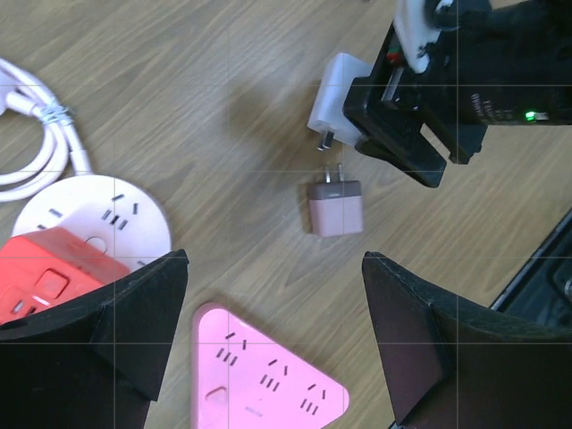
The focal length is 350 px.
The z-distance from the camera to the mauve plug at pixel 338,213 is two hundred ninety millimetres.
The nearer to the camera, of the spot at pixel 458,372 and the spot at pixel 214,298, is the spot at pixel 458,372.
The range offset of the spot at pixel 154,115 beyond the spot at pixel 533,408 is two hundred nineteen millimetres.
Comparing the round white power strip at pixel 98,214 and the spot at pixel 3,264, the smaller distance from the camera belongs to the spot at pixel 3,264.
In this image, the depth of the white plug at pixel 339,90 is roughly two hundred sixty-two millimetres.
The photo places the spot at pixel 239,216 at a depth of two hundred ninety-five millimetres.
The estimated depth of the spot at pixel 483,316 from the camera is seventy-seven millimetres.
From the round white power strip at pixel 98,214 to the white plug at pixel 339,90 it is one hundred ninety-four millimetres.
